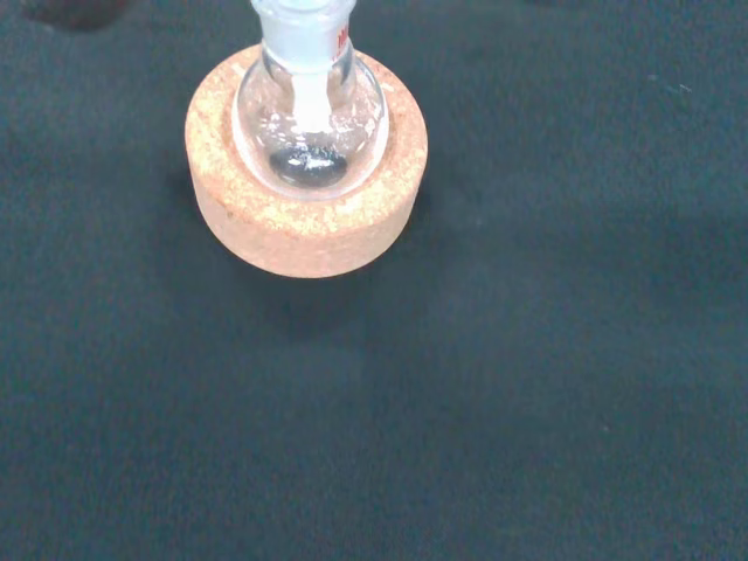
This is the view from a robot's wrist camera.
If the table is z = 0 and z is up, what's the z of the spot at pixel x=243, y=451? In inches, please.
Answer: 0.0 in
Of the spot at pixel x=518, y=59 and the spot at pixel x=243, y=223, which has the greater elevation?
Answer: The spot at pixel x=243, y=223
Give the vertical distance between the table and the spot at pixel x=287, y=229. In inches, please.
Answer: 1.1 in
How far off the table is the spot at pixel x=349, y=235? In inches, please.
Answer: 1.0 in
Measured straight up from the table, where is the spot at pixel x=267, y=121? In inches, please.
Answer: 1.7 in
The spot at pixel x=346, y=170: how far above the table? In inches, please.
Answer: 1.3 in
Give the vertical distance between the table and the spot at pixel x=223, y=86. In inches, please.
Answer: 1.2 in
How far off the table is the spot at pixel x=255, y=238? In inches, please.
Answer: 0.8 in
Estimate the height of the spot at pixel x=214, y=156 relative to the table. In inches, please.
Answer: 1.2 in
